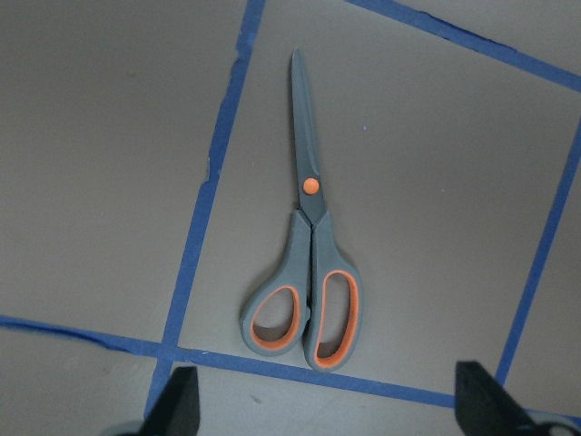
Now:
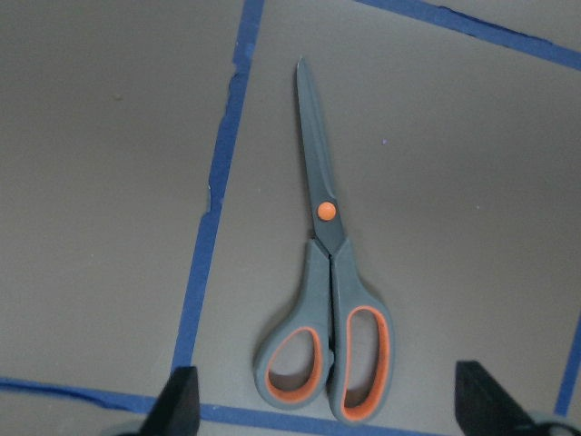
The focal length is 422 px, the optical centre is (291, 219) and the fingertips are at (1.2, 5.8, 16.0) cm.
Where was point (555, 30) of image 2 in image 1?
[519, 39]
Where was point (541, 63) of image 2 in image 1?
[505, 67]
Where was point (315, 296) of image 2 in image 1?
[297, 260]
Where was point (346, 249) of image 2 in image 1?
[326, 220]
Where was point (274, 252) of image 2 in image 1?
[263, 219]
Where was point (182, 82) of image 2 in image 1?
[190, 63]
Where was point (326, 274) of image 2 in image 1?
[307, 241]
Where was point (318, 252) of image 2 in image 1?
[301, 222]
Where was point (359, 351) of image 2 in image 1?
[332, 309]
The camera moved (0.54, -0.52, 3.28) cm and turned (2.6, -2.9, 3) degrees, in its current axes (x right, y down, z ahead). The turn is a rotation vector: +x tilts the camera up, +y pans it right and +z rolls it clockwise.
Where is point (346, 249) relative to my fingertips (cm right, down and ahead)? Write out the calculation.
Same point in image 1: (326, 220)
Lens distortion: small
Without the rotation = (326, 220) rotated by (-2.6, 2.9, -3) degrees = (348, 237)
Shift in y = 237 - 249 = -12 px
Pixels from centre = 237 - 219 = 18 px
Depth = (focal length · move down - pixels from centre · move ahead) / shift = (422 · (-0.52) - 18 · 3.28) / (-12) = (-219.44 - 59.04) / (-12) = -278.48 / (-12) = 23.2 cm
Right of the camera = (x - centre x) · depth / focal length = (346 - 291) · 23.2 / 422 = 3.0 cm
Down from the camera = (y - centre y) · depth / focal length = (249 - 219) · 23.2 / 422 = 1.6 cm
Offset = (right, down, depth) - fingertips = (3.0, 1.6, 23.2) - (1.2, 5.8, 16.0) = (1.8, -4.2, 7.2) cm
Between the fingers? no
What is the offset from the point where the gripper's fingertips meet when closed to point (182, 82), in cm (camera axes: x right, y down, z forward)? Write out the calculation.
Same point in image 1: (190, 63)
Lens distortion: small
Without the rotation = (190, 63) rotated by (-2.6, 2.9, -3) degrees = (206, 91)
Shift in x = 206 - 182 = 24 px
Pixels from centre = 206 - 291 = -85 px
Depth = (focal length · move right - pixels from centre · move ahead) / shift = (422 · 0.54 - (-85) · 3.28) / 24 = (227.88 - (-278.8)) / 24 = 506.68 / 24 = 21.1 cm
Right of the camera = (x - centre x) · depth / focal length = (182 - 291) · 21.1 / 422 = -5.5 cm
Down from the camera = (y - centre y) · depth / focal length = (82 - 219) · 21.1 / 422 = -6.9 cm
Offset = (right, down, depth) - fingertips = (-5.5, -6.9, 21.1) - (1.2, 5.8, 16.0) = (-6.7, -12.7, 5.1) cm
Between the fingers? no
